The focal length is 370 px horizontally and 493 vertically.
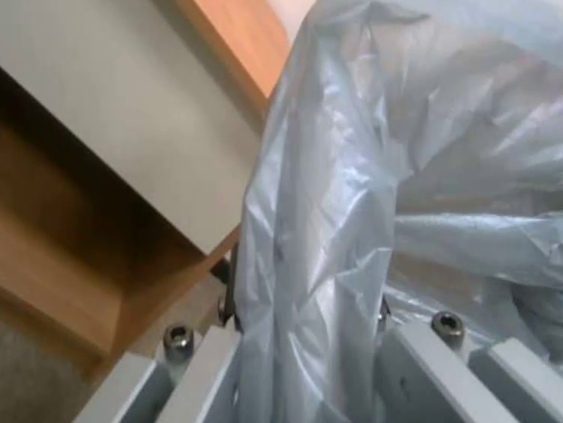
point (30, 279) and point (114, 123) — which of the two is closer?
point (114, 123)

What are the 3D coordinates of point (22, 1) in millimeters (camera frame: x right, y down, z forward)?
(-215, -131, 287)

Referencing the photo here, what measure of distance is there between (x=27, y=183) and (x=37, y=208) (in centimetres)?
3.3

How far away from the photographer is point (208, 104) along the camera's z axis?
0.352m

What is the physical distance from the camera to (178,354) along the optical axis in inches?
3.80

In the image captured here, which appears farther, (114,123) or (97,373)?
(97,373)

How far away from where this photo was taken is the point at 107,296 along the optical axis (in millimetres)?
563

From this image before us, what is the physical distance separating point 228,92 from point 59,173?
394 mm

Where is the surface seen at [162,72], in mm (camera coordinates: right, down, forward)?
(-110, -96, 331)

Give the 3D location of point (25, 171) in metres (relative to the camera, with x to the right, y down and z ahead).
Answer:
(-0.390, -0.045, 0.531)

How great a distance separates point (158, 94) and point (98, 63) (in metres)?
0.055

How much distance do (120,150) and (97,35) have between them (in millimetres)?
89

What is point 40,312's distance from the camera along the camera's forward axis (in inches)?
18.82

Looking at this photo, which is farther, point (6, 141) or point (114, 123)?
point (6, 141)

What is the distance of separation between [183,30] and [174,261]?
0.909 feet

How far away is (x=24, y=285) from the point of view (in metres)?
0.470

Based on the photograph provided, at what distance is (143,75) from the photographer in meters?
0.330

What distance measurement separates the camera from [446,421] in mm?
76

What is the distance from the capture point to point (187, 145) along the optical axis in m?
0.372

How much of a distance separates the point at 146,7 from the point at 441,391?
313 millimetres

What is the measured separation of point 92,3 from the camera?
0.967 ft
